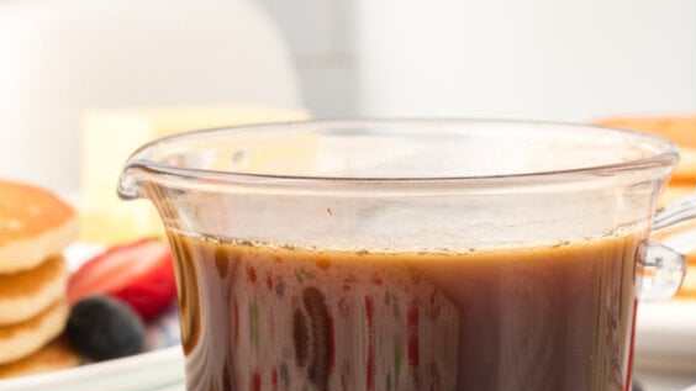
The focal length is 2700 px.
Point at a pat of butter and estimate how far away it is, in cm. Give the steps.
Location: (121, 143)
Endpoints: (82, 204), (294, 110)
Span in the image = sqrt((294 - 82)**2 + (204 - 110)**2) = 232 px
Actual span ~ 6.6 cm
Depth = focal length * actual span / span in the image = 2700 * 6.6 / 232 = 76.8 cm
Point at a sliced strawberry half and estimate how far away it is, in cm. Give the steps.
Location: (128, 276)
Endpoints: (68, 278), (174, 274)
Span in the image = sqrt((174 - 68)**2 + (278 - 274)**2) = 106 px
Actual span ~ 2.3 cm
Depth = focal length * actual span / span in the image = 2700 * 2.3 / 106 = 58.6 cm
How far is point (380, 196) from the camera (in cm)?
45.6
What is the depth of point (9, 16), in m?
0.864
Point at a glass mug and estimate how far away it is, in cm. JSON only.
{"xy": [442, 353], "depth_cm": 46.3}
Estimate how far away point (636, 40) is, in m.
0.915
